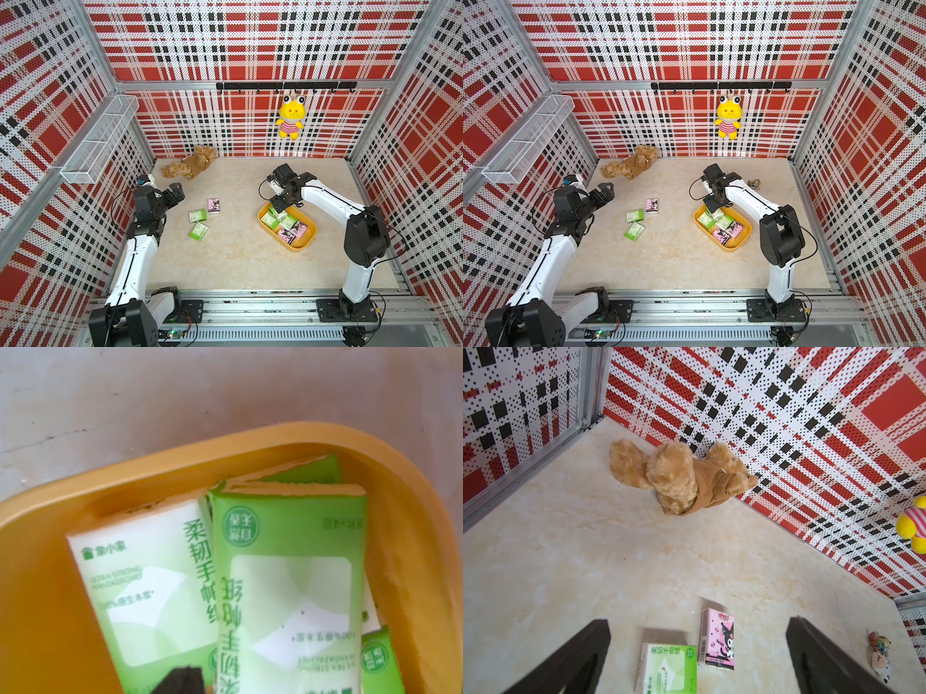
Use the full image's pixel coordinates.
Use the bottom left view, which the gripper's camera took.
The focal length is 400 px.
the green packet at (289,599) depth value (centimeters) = 13.5
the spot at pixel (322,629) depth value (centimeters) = 13.5
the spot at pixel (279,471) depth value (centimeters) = 15.4
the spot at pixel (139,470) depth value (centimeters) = 12.3
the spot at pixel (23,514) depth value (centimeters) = 13.1
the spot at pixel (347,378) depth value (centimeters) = 17.1
